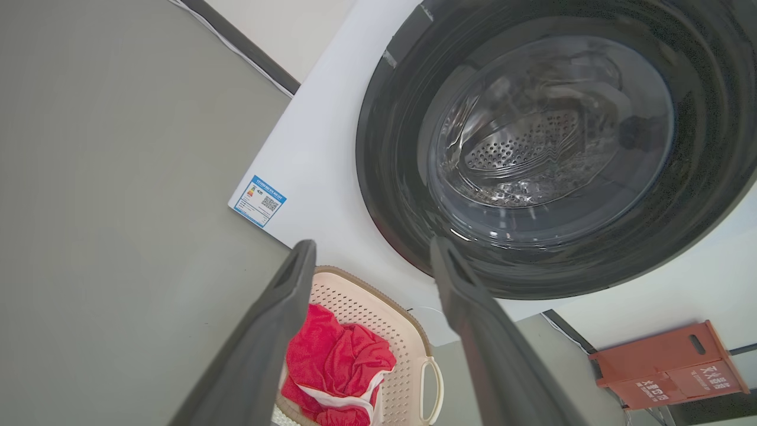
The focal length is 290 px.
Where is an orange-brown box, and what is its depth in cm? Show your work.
Location: (667, 364)
Edges: (657, 334), (677, 403)
Size in the image = √((677 − 657)² + (403 − 334)²) = 72 px
True size ≈ 23.5 cm
Depth = focal length × true size / size in the image = 290 × 23.5 / 72 = 94.7 cm
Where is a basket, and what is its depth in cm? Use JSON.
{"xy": [361, 299], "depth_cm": 56.8}
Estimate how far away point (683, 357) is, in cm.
90.4
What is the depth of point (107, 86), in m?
0.60
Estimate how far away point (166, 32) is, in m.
0.80
